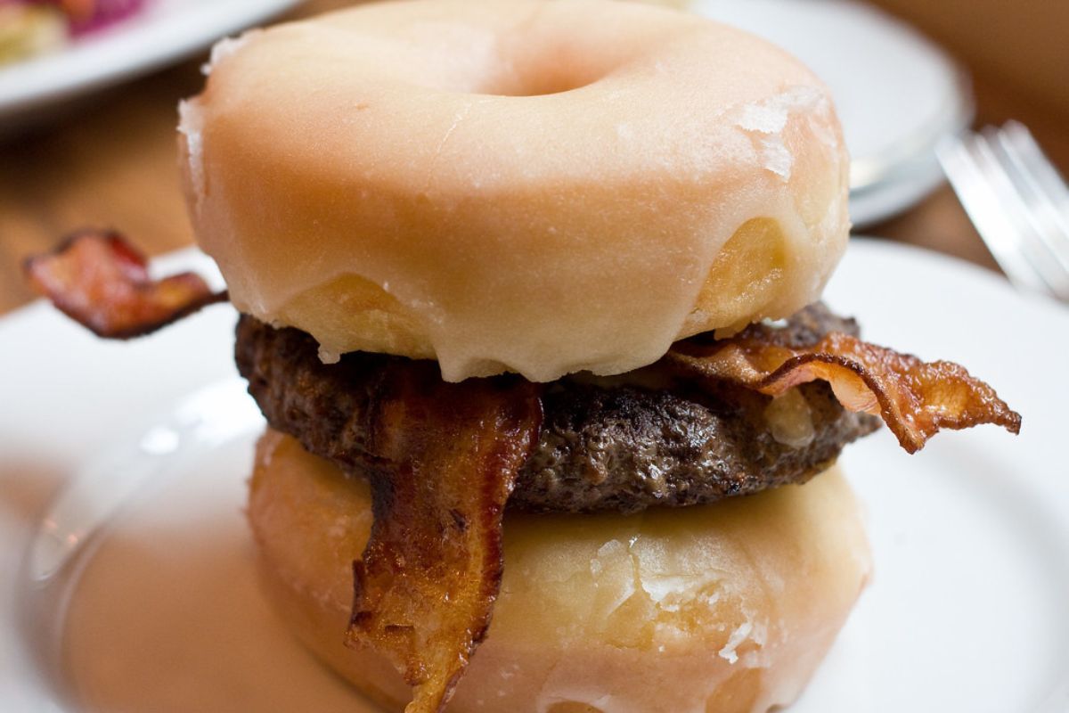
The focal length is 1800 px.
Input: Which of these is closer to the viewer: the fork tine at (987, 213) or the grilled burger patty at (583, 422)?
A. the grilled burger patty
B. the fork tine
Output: A
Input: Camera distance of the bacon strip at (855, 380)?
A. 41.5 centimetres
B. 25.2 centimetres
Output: B
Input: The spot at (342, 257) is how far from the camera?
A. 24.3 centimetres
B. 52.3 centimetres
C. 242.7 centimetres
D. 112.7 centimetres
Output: A
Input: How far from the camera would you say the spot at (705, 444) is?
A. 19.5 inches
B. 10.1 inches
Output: B
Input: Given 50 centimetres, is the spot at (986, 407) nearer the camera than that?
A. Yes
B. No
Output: A
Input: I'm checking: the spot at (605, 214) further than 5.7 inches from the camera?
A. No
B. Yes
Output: B
